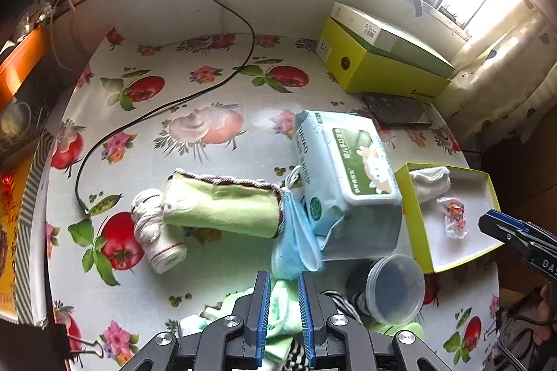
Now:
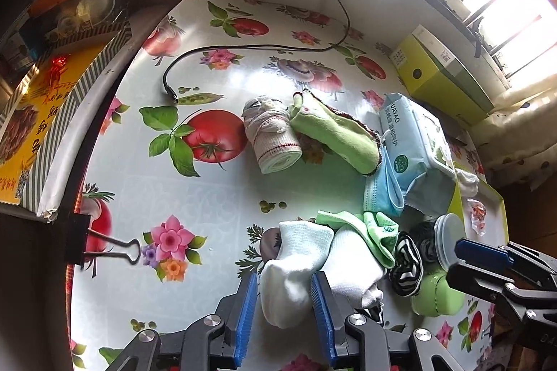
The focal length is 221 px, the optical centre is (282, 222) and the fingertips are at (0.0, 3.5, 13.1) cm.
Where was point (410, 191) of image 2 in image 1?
[330, 243]
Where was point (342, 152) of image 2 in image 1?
[228, 229]
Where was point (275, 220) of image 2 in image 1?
[186, 312]
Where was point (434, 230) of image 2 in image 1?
[367, 281]
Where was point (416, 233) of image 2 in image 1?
[355, 280]
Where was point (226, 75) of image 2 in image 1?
[123, 166]
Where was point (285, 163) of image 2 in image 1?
[177, 260]
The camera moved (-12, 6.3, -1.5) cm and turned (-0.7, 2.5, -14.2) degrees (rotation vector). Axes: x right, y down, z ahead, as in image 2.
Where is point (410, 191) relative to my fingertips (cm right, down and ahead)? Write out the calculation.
Match in image 1: (330, 243)
Lens distortion: too large to triangulate
Estimated depth ≈ 22.6 cm
Right of the camera ≈ 15.1 cm
Down from the camera ≈ -3.5 cm
From the fingertips = (right, down, depth) - fingertips = (15.1, -3.5, 22.6) - (0.0, 3.5, 13.1) = (15.1, -7.0, 9.5) cm
Between the fingers? no
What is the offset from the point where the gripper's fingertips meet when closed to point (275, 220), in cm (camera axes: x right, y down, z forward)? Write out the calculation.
Match in image 1: (186, 312)
Lens distortion: too large to triangulate
Estimated depth ≈ 20.9 cm
Right of the camera = (x - centre x) * depth / focal length = (275 - 282) * 20.9 / 221 = -0.7 cm
Down from the camera = (y - centre y) * depth / focal length = (220 - 222) * 20.9 / 221 = -0.2 cm
From the fingertips = (right, down, depth) - fingertips = (-0.7, -0.2, 20.9) - (0.0, 3.5, 13.1) = (-0.7, -3.7, 7.8) cm
Between the fingers? no
